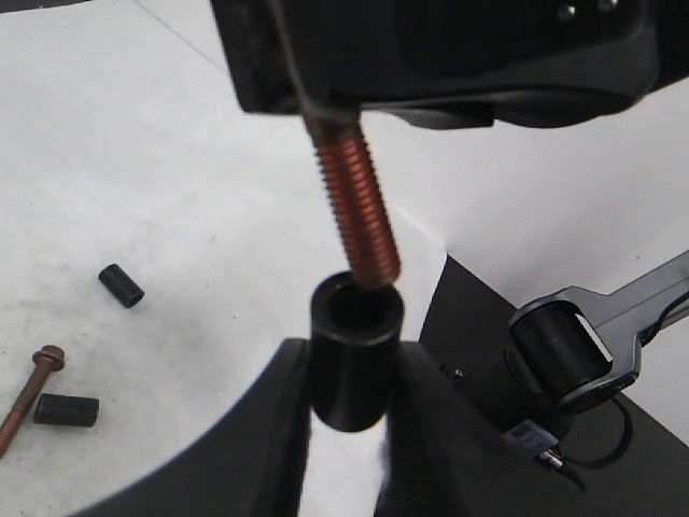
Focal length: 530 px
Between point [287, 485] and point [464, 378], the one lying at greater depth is point [464, 378].
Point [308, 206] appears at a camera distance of 655 millimeters.
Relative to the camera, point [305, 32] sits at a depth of 69 millimeters.
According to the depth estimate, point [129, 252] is 458 millimeters from the camera.
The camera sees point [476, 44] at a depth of 87 millimeters.
